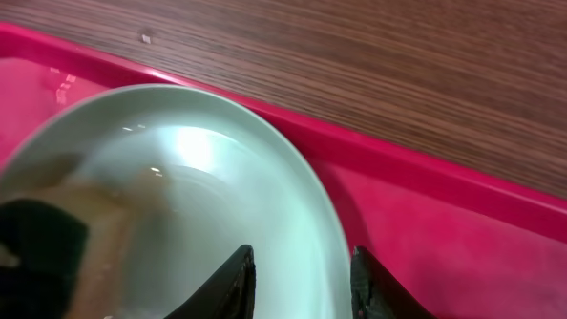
Question: What's the sideways correction so the jaws line up with the red tray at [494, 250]? Reply in plain English.
Answer: Maybe 8.3cm to the right.

Question: What advance is still needed to bring the fingertips level with the red tray? Reply in plain English.
Answer: 3.0cm forward.

